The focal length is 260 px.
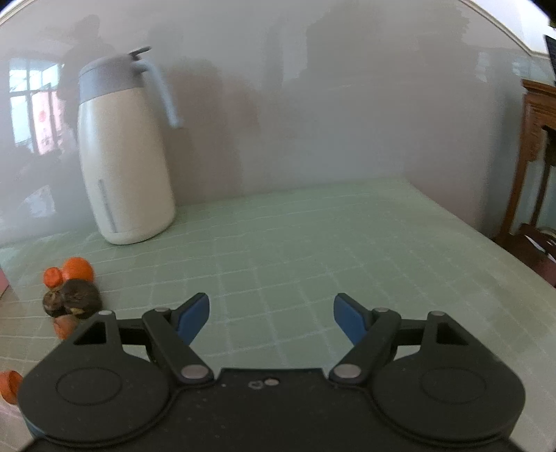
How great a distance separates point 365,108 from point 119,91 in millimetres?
421

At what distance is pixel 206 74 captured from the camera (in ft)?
1.17

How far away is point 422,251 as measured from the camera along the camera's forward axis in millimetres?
275

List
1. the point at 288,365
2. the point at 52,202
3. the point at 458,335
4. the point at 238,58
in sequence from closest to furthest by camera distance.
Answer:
the point at 458,335
the point at 288,365
the point at 238,58
the point at 52,202

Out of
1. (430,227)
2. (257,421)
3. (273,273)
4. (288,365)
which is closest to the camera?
(257,421)

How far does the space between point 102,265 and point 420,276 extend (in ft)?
1.25

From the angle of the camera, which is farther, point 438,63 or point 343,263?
point 438,63

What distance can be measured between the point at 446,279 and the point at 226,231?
278mm

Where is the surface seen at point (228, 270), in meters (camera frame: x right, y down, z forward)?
(-0.045, 0.036, 0.272)

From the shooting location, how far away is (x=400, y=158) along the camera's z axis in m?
0.49

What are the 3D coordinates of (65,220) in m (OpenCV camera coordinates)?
(-0.417, -0.032, 0.403)

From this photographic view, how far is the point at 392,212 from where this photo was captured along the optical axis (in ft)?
1.21

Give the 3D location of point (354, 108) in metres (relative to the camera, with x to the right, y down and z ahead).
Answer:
(0.159, -0.242, 0.429)

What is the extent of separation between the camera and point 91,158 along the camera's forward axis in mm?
268

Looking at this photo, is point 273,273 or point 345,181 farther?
point 345,181

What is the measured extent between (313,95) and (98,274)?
1.439 feet

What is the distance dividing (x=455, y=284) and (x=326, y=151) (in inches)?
13.07

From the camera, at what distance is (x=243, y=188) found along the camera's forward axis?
46.2 centimetres

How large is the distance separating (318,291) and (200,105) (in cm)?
34.3

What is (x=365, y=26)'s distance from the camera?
1.148 ft

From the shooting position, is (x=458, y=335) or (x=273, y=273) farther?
(x=273, y=273)

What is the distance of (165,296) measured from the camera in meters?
0.24

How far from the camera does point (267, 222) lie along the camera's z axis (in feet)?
1.18
